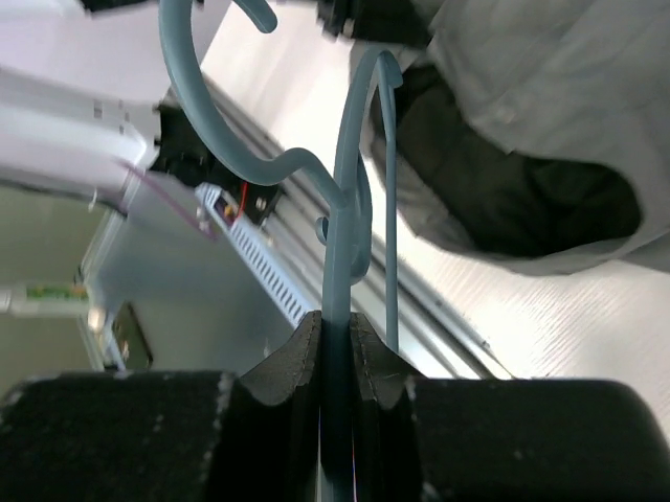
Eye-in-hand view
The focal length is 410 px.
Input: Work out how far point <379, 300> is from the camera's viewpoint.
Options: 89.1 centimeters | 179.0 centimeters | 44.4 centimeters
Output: 44.4 centimeters
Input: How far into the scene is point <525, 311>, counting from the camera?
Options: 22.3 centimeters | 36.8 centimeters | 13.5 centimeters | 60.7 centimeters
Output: 36.8 centimeters
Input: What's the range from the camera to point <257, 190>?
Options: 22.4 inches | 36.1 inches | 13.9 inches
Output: 22.4 inches
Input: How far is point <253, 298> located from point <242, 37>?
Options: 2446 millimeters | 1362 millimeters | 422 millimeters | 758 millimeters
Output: 422 millimeters
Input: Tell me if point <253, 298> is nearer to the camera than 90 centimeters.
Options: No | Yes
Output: Yes
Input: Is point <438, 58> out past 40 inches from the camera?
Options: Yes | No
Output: No
